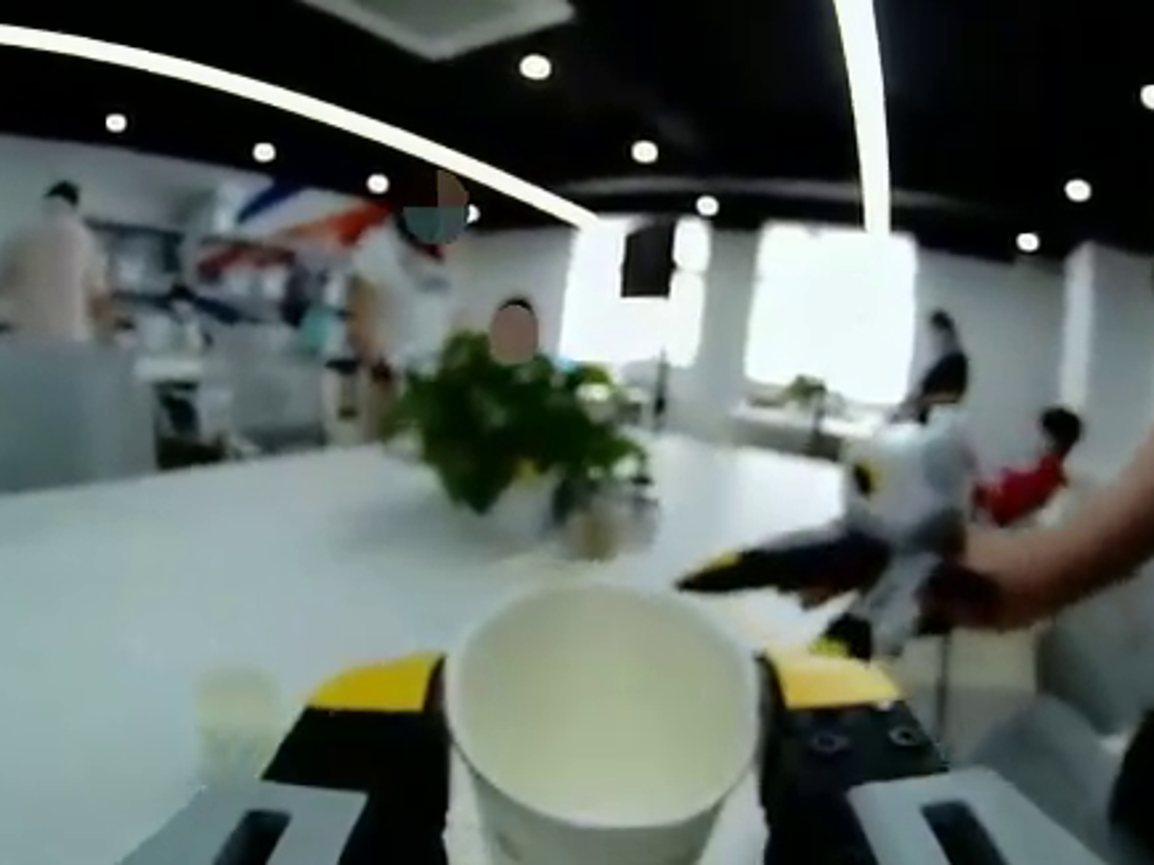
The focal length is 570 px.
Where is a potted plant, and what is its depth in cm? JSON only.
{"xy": [497, 428], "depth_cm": 74.7}
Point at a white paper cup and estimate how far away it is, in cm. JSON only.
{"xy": [603, 707], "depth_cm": 10.4}
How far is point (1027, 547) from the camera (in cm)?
27.1
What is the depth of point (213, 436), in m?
2.183
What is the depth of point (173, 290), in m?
3.896
